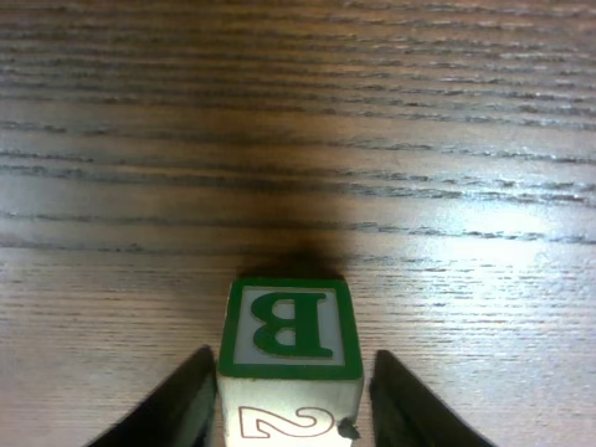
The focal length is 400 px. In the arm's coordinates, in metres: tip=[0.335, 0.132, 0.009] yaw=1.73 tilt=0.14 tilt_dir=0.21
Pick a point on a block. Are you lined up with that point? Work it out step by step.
Block: pixel (291, 380)
Going straight down, the gripper lands at: (291, 370)
Gap right in the picture: about 0.000 m
Gap up in the picture: about 0.011 m (measured parallel to the ground, though from here the point appears below the landing spot)
Picture right, in the arm's axes = (cos(yaw), sin(yaw)) = (cos(1.73), sin(1.73)) = (-0.159, 0.987)
Picture up, in the arm's axes = (-sin(yaw), cos(yaw)) = (-0.987, -0.159)
Move = gap right * picture right + gap up * picture up = 0.000 * (-0.159, 0.987) + 0.011 * (-0.987, -0.159) = (-0.011, -0.002) m
Goal = tip + move = (0.335, 0.132) + (-0.011, -0.002) = (0.324, 0.130) m
Distance to move = sqrt((-0.011)^2 + (-0.002)^2) = 0.011 m
Lined up (within 0.02 m)? 0.011 < 0.02, so yes
